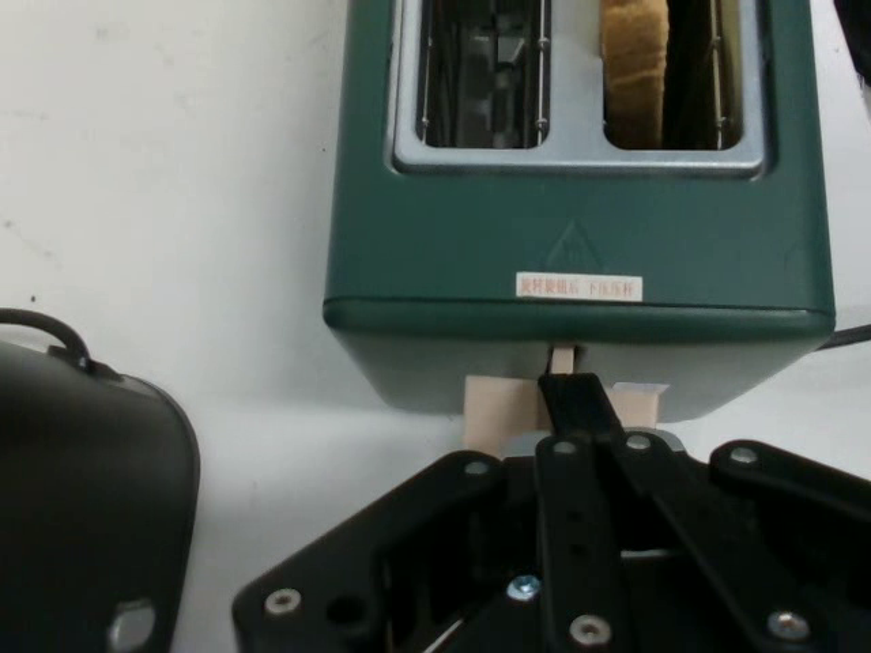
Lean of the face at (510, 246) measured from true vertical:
87°
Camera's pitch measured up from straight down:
15°
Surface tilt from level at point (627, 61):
78°
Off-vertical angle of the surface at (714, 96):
8°
